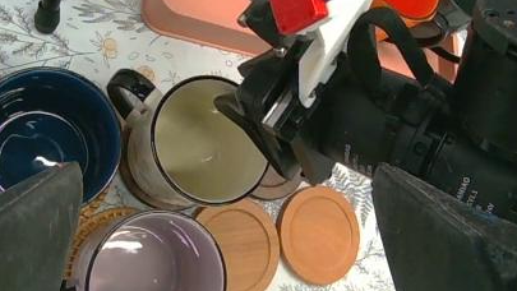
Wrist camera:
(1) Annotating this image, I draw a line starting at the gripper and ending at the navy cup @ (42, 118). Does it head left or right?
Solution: left
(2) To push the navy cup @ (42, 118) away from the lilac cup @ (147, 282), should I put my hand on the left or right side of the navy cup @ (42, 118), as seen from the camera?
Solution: right
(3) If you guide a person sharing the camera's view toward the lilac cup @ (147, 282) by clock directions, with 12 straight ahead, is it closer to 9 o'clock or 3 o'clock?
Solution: 9 o'clock
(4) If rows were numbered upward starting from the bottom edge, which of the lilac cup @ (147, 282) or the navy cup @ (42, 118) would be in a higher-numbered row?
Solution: the navy cup
